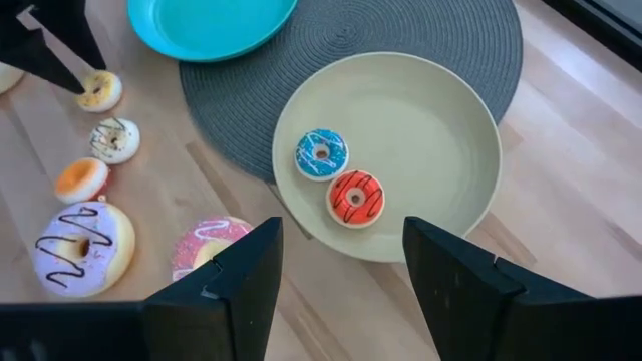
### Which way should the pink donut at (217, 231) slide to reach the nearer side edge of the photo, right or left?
Left

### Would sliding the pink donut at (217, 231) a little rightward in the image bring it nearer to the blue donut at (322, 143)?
Yes

